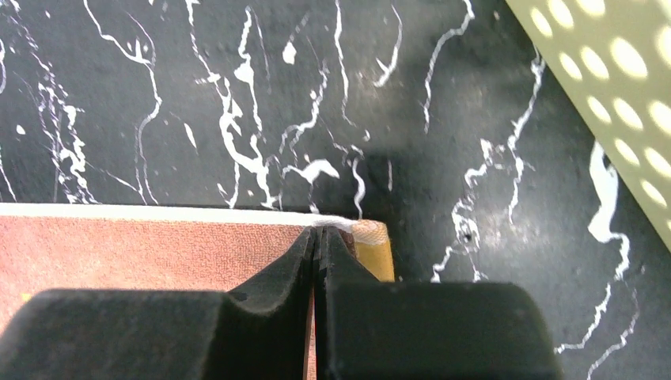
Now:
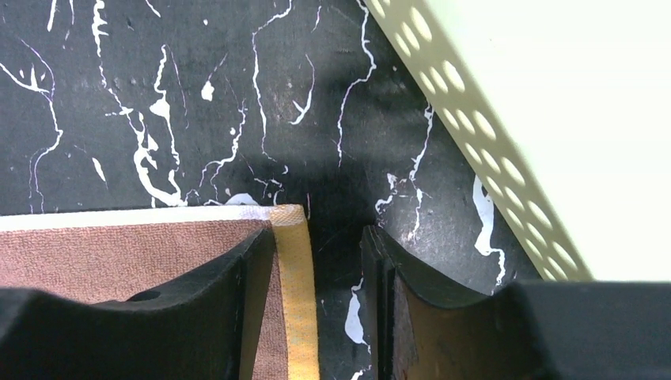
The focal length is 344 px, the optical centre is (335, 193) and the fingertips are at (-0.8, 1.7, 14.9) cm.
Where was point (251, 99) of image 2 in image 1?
[332, 59]
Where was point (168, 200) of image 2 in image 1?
[250, 166]
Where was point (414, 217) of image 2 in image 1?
[511, 191]
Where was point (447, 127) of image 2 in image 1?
[561, 82]
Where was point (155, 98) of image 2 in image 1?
[239, 63]
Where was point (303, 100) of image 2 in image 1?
[387, 58]
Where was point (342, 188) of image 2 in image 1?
[427, 155]
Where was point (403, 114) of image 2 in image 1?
[504, 70]
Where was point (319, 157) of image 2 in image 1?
[403, 122]
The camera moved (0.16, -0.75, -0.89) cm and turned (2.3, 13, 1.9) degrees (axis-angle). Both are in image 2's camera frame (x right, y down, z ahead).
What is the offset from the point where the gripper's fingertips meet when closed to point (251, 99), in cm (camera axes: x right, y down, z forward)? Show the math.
Same point in image 1: (332, 59)
Lens distortion: small
Corrected for the turn = (332, 59) rotated by (-2.3, -13, -1.9) degrees = (249, 73)
Disparity in y = 73 − 99 = -26 px
Pixels from centre = 73 − 193 = -120 px
Depth = (focal length × move down − pixels from centre × move ahead) / disparity = (344 × (-0.75) − (-120) × (-0.89)) / (-26) = (-258 − 106.8) / (-26) = -364.8 / (-26) = 14.0 cm
Right of the camera = (x − centre x) × depth / focal length = (251 − 335) × 14.0 / 344 = -3.4 cm
Down from the camera = (y − centre y) × depth / focal length = (99 − 193) × 14.0 / 344 = -3.8 cm
From the fingertips = (right, down, depth) − fingertips = (-3.4, -3.8, 14.0) − (-0.8, 1.7, 14.9) = (-2.6, -5.5, -0.9) cm
If I closed now, would that point be between the fingertips? no
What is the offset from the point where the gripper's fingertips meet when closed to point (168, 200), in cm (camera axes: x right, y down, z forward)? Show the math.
Same point in image 1: (250, 166)
Lens distortion: small
Corrected for the turn = (250, 166) rotated by (-2.3, -13, -1.9) degrees = (160, 183)
Disparity in y = 183 − 200 = -17 px
Pixels from centre = 183 − 193 = -10 px
Depth = (focal length × move down − pixels from centre × move ahead) / disparity = (344 × (-0.75) − (-10) × (-0.89)) / (-17) = (-258 − 8.9) / (-17) = -266.9 / (-17) = 15.7 cm
Right of the camera = (x − centre x) × depth / focal length = (168 − 335) × 15.7 / 344 = -7.6 cm
Down from the camera = (y − centre y) × depth / focal length = (200 − 193) × 15.7 / 344 = 0.3 cm
From the fingertips = (right, down, depth) − fingertips = (-7.6, 0.3, 15.7) − (-0.8, 1.7, 14.9) = (-6.8, -1.4, 0.8) cm
If I closed now, would that point be between the fingertips? no
